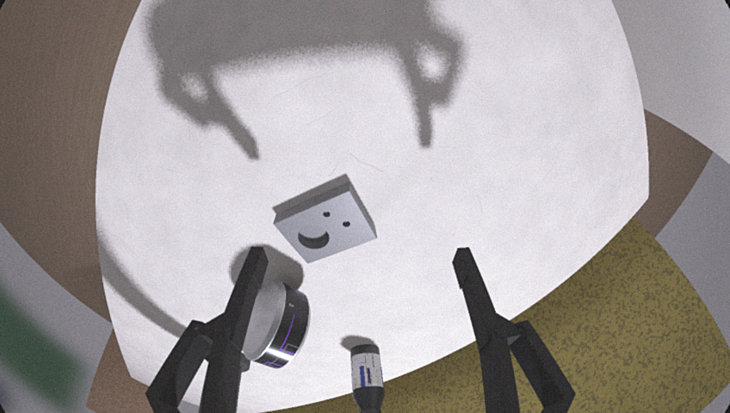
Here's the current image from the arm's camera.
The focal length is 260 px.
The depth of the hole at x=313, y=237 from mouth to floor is 0.9 centimeters.
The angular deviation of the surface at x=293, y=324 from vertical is 21 deg.
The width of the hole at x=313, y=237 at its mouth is 2.5 centimeters.
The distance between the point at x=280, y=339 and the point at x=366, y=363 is 19.3 centimeters.
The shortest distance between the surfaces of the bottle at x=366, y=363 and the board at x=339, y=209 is 20.8 centimeters.
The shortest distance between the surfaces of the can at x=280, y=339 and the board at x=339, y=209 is 3.2 centimeters.
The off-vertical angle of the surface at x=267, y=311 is 0 deg.
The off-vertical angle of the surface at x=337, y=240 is 90 deg.
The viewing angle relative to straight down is 36 deg.
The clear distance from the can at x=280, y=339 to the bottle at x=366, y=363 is 14.5 centimeters.
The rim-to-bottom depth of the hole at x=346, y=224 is 0.4 centimeters.
